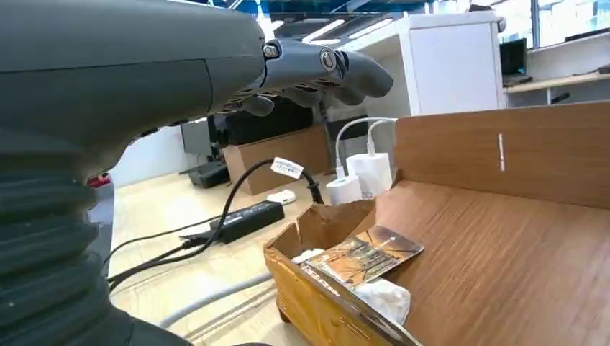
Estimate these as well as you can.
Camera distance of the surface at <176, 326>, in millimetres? 269
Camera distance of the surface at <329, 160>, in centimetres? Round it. 72
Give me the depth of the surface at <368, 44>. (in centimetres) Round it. 43
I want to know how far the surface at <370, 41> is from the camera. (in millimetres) 423
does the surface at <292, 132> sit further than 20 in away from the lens Yes
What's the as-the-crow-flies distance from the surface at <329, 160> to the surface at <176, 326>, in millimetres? 508
